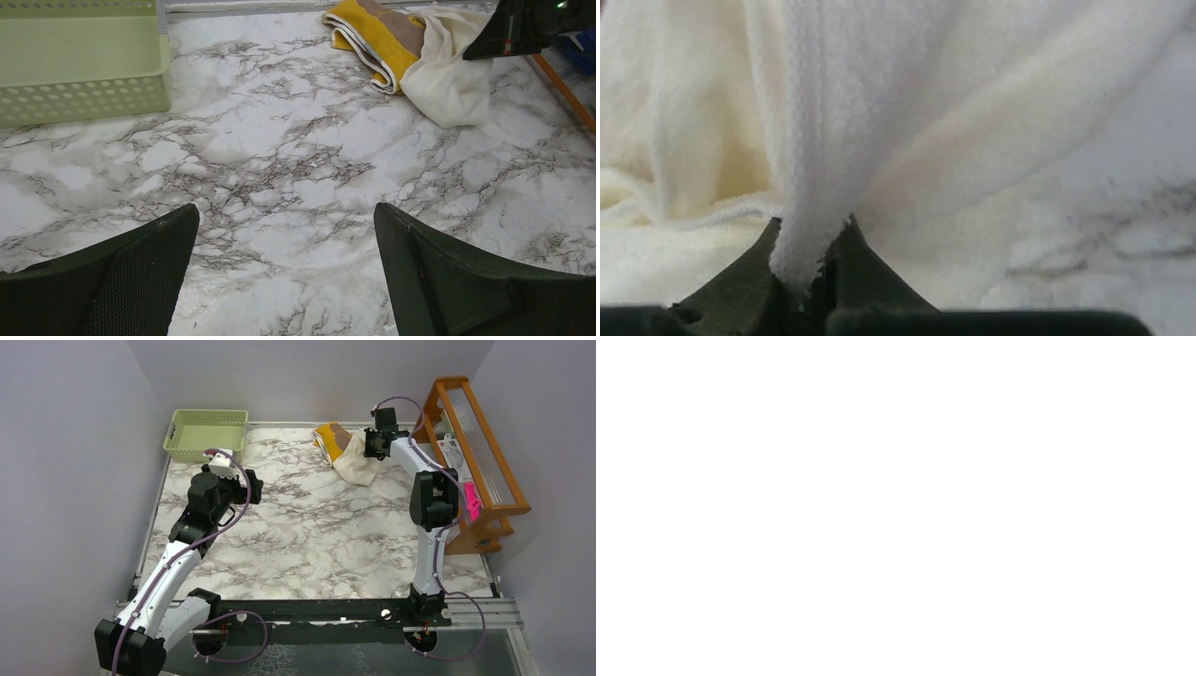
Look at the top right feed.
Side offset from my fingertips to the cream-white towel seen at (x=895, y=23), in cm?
2.0 centimeters to the right
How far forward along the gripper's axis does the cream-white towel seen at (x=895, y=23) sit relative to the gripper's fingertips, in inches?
0.9 inches
